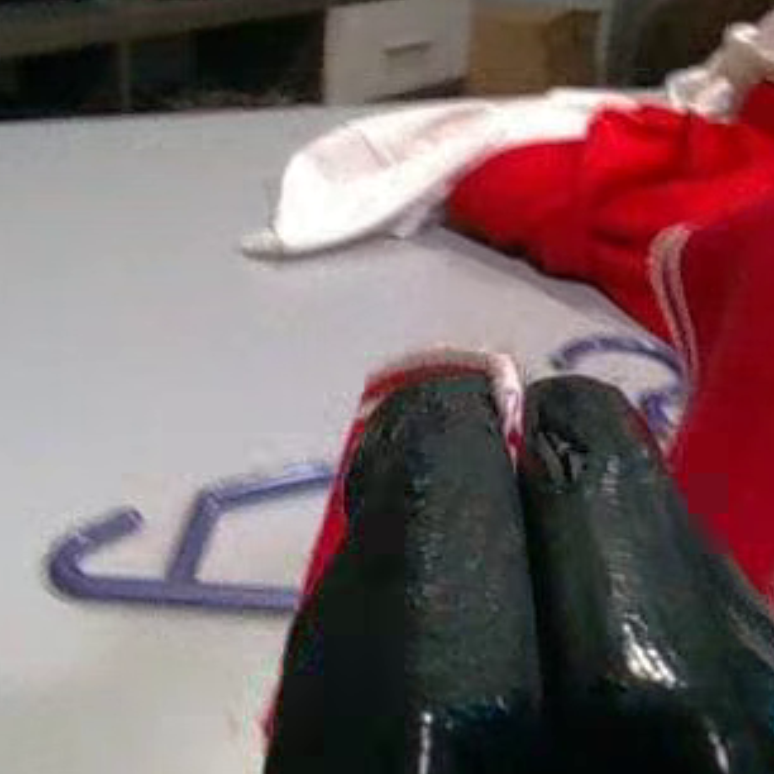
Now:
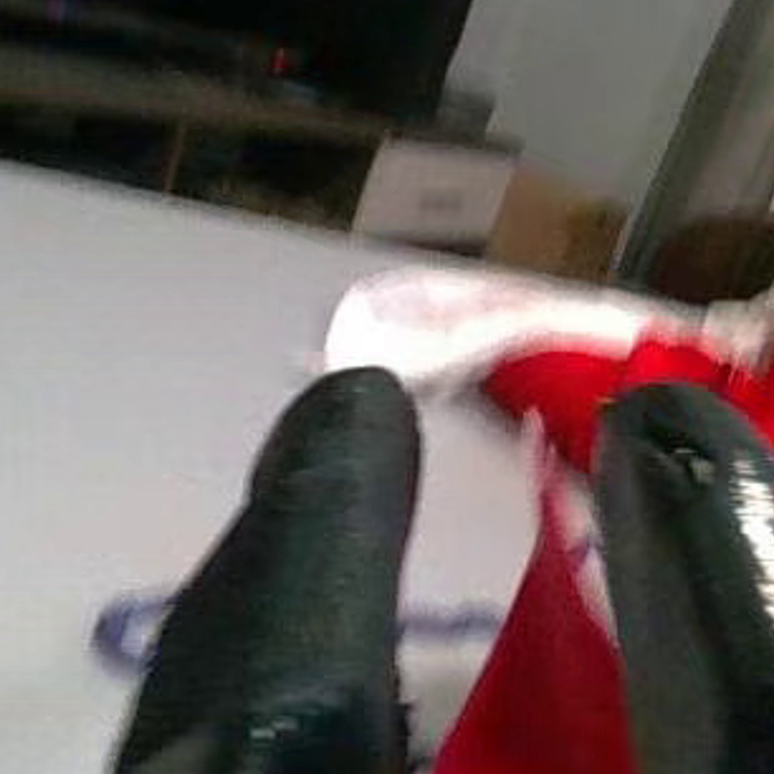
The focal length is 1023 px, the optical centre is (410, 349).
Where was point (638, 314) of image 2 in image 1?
[586, 99]
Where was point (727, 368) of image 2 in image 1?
[687, 125]
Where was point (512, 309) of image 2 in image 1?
[457, 128]
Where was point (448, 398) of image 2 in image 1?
[414, 234]
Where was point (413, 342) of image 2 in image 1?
[364, 188]
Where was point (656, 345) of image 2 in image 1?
[607, 123]
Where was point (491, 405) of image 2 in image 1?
[458, 230]
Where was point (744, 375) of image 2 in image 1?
[706, 130]
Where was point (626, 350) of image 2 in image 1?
[579, 134]
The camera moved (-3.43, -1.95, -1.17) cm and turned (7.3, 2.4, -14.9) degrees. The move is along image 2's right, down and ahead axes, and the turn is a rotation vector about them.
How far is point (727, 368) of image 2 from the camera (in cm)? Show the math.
In image 1: (687, 125)
Lens distortion: small
With the camera's turn undone = (687, 125) rotated by (-7.3, -2.4, 14.9) degrees = (668, 330)
Shift in x = 668 - 727 = -59 px
Pixels from centre = 668 - 410 = 258 px
Depth = (focal length * move right - pixels from centre * move ahead) / shift = (1023 * (-3.43) - 258 * (-1.17)) / (-59) = (-3508.89 - (-301.86)) / (-59) = -3207.03 / (-59) = 54.4 cm
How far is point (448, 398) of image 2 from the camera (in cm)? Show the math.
In image 1: (414, 234)
Lens distortion: small
With the camera's turn undone = (414, 234) rotated by (-7.3, -2.4, 14.9) degrees = (384, 363)
Shift in x = 384 - 448 = -64 px
Pixels from centre = 384 - 410 = -26 px
Depth = (focal length * move right - pixels from centre * move ahead) / shift = (1023 * (-3.43) - (-26) * (-1.17)) / (-64) = (-3508.89 - 30.42) / (-64) = -3539.31 / (-64) = 55.3 cm
